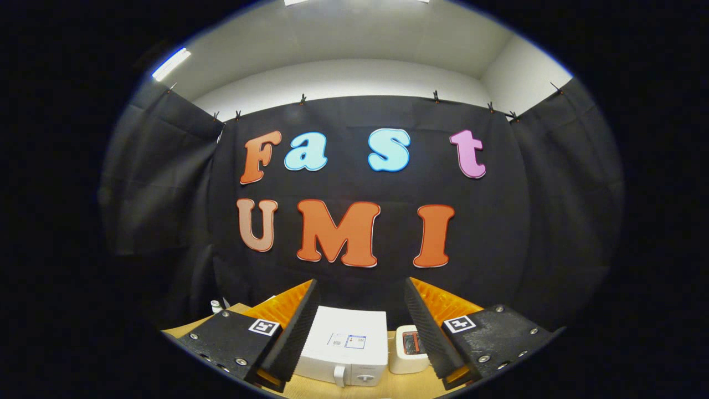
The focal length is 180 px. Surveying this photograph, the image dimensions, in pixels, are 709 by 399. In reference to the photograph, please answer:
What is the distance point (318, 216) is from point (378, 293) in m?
0.447

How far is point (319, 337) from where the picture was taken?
315mm

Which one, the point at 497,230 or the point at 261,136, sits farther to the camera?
the point at 261,136

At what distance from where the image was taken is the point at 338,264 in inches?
28.00

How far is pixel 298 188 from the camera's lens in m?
0.776

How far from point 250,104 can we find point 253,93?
19.8cm

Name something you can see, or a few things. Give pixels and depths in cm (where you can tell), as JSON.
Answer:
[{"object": "white microwave", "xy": [344, 346]}, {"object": "small white toaster-like appliance", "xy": [409, 350]}, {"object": "black cloth wall", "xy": [498, 233], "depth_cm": 61.6}, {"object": "wooden table", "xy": [310, 388]}, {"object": "small white bottle", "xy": [216, 306]}]

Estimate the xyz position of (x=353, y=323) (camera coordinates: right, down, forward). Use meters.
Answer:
(-0.017, 0.361, 0.395)

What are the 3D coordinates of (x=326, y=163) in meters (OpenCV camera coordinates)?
(-0.146, -0.217, 0.767)

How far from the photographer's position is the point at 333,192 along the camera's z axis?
744 mm

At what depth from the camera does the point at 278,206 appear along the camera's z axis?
0.782 meters

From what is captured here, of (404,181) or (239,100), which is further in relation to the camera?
(239,100)

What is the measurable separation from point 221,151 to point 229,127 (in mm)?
229

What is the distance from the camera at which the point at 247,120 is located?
910 mm

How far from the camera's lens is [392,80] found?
2.913 feet

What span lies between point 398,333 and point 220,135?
157.5 cm

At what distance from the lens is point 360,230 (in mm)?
703

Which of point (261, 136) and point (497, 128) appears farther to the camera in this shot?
point (261, 136)
